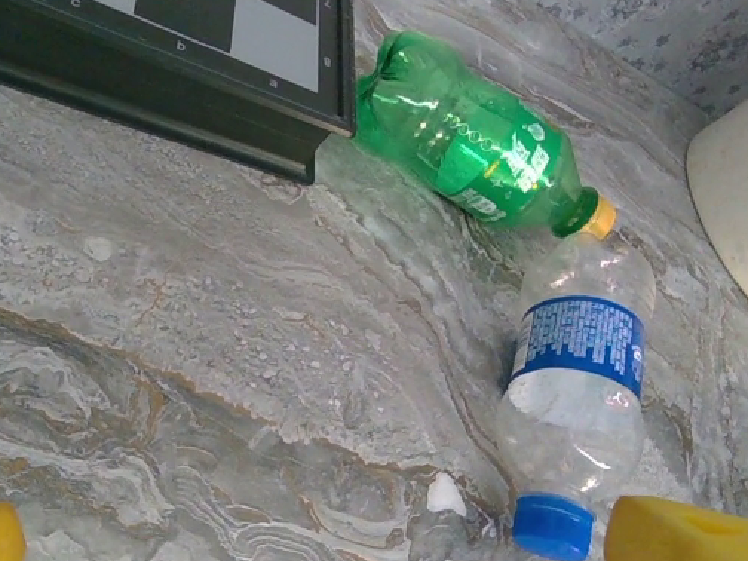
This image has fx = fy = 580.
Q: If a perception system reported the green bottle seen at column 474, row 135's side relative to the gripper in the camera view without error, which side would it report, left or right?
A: Right
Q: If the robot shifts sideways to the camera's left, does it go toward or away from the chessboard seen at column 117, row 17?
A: Toward
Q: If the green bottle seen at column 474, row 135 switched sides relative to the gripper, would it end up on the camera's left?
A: Yes
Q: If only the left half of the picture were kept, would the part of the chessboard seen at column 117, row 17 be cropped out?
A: No
